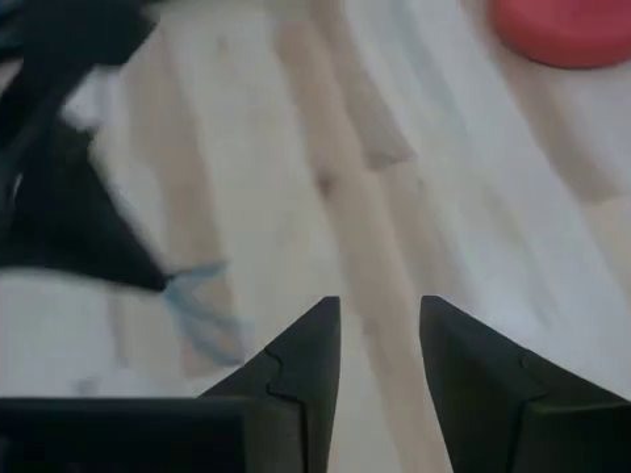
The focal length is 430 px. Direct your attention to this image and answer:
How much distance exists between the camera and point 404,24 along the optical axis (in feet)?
1.287

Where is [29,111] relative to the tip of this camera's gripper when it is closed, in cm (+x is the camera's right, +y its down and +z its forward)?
(-12.5, -6.7, 5.8)

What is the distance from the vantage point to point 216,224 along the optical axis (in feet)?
1.178

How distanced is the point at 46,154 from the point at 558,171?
1.047 ft

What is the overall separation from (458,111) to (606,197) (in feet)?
0.428

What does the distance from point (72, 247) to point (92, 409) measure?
7.11 inches

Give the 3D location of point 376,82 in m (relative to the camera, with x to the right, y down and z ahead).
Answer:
(0.055, -0.137, 0.375)

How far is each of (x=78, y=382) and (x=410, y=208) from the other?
289 mm

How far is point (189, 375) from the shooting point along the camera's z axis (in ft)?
1.042

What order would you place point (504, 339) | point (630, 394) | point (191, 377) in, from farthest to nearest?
point (191, 377) > point (630, 394) > point (504, 339)

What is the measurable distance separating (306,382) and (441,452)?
0.798 ft

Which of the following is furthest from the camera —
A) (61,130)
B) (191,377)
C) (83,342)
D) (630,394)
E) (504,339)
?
(83,342)

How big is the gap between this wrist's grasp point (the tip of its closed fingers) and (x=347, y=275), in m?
0.210

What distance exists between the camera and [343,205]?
1.112ft

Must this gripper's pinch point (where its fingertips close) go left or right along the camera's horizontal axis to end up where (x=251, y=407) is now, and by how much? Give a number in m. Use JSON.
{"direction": "left", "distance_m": 0.023}

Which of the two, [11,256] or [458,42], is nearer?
[11,256]

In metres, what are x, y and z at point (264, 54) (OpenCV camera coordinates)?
(-0.048, -0.176, 0.417)

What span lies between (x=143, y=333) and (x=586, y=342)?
0.317m

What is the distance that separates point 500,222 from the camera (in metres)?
0.305

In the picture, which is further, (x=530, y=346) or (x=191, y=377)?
(x=191, y=377)

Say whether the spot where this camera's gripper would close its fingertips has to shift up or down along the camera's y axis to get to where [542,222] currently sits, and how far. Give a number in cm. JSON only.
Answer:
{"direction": "up", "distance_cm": 2.9}

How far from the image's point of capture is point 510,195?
0.311 m

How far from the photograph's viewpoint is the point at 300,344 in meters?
0.076

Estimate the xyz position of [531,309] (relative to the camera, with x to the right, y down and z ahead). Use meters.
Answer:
(0.147, 0.049, 0.279)

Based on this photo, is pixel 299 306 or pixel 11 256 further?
pixel 299 306

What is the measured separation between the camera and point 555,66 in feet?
1.116

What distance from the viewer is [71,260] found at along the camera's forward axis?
0.648 ft
